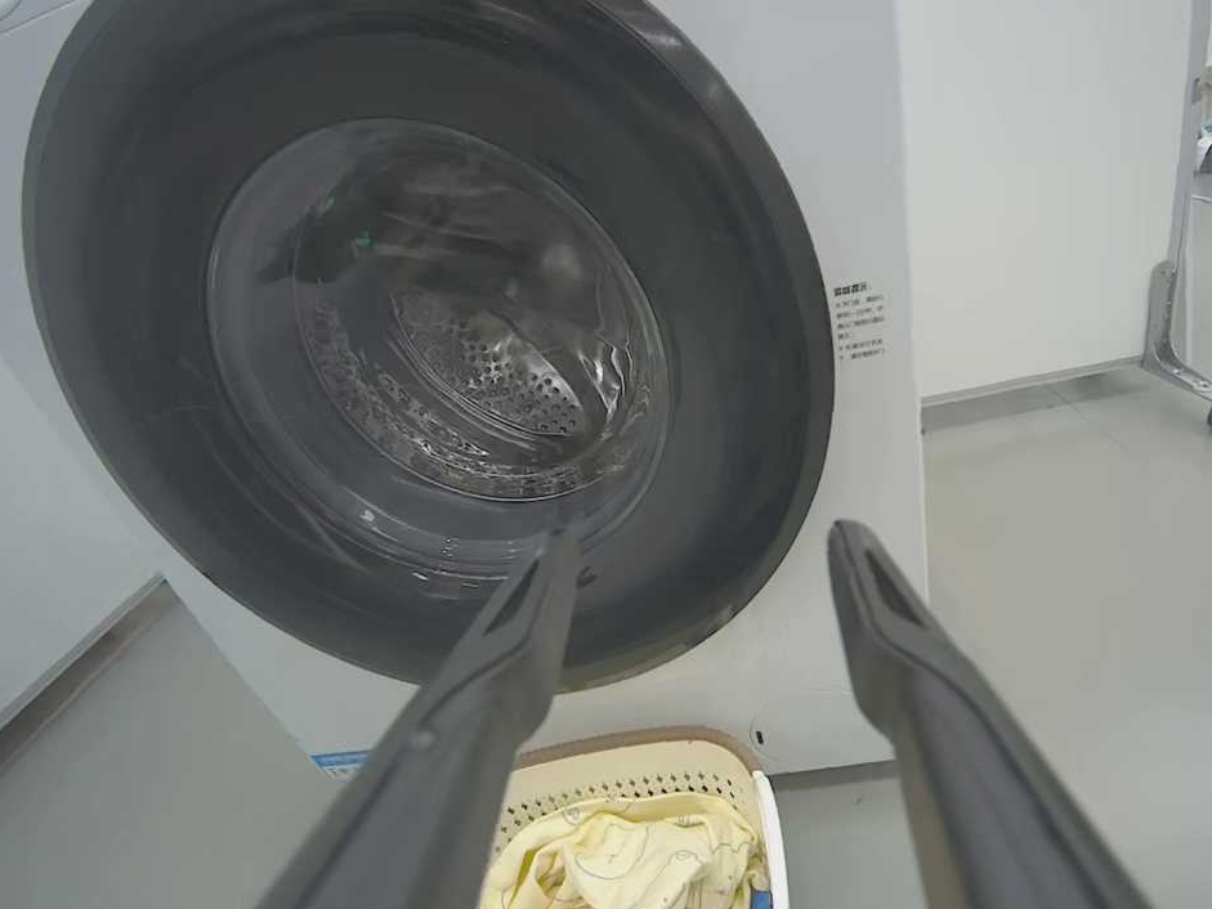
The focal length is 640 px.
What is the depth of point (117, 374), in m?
0.367
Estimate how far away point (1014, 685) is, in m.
0.631
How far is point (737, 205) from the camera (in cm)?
30.5
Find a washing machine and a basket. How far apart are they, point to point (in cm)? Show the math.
Washing machine: at (429, 268), depth ≈ 39.4 cm
Basket: at (640, 764), depth ≈ 51.7 cm
Offset in the image plane ≈ 38.4 cm
Depth offset = 51.7 - 39.4 = 12.3 cm
Total distance = sqrt(offset in the image plane^2 + depth offset^2) = sqrt(38.4^2 + 12.3^2) = 40.3 cm
